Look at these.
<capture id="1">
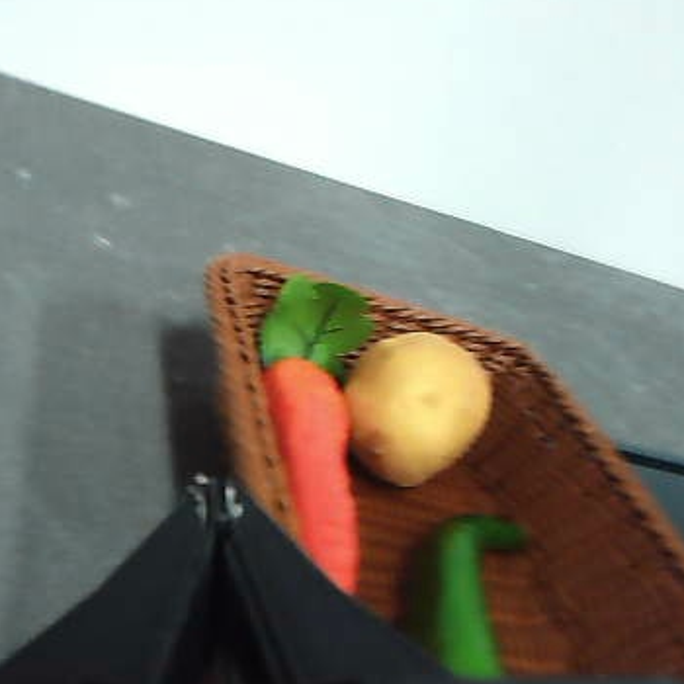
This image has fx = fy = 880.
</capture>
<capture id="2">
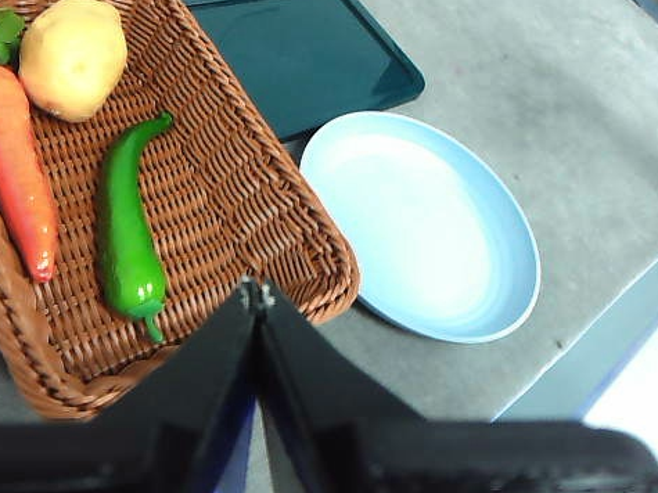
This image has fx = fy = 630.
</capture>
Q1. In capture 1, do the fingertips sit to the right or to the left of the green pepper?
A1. left

